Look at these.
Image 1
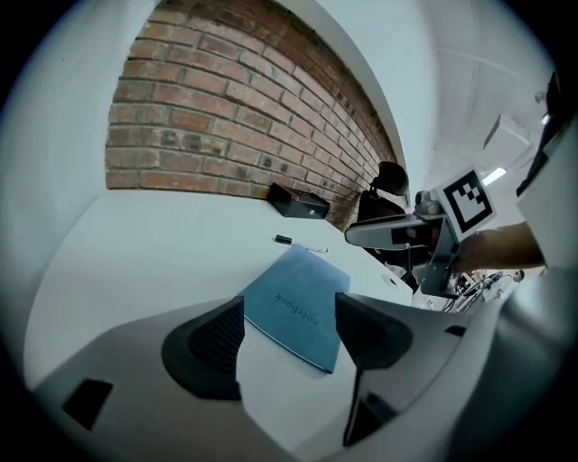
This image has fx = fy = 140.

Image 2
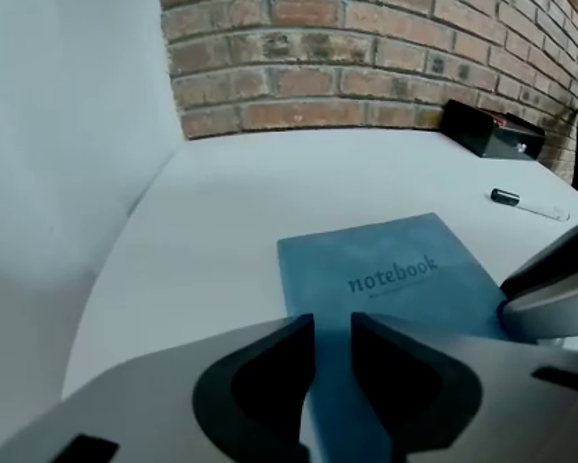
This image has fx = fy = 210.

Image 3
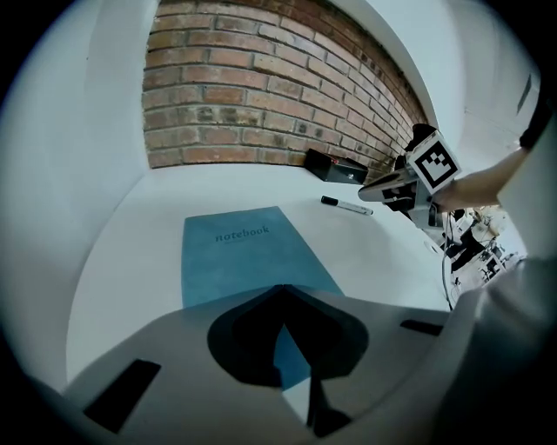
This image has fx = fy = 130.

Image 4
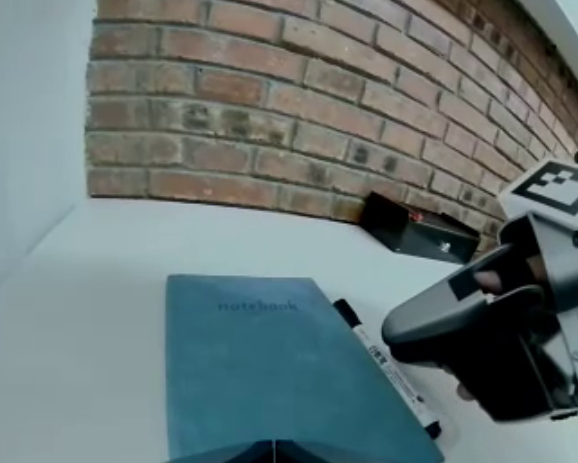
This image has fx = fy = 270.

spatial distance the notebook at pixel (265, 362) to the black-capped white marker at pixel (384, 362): 3.8 inches
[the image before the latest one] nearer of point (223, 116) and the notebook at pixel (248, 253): the notebook at pixel (248, 253)
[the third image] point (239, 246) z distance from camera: 6.0 inches
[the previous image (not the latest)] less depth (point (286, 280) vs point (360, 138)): point (286, 280)
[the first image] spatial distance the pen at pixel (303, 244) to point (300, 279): 5.4 inches
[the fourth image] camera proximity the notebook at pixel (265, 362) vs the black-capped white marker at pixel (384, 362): the notebook
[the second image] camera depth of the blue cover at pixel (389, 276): 5.2 inches
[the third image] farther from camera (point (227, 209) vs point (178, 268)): point (227, 209)
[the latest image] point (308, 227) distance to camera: 20.1 inches
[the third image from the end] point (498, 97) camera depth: 12.2 inches
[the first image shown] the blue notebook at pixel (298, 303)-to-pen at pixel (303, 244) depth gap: 6.7 inches
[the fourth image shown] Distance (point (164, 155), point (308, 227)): 11.2 inches
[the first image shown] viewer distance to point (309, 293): 8.5 inches
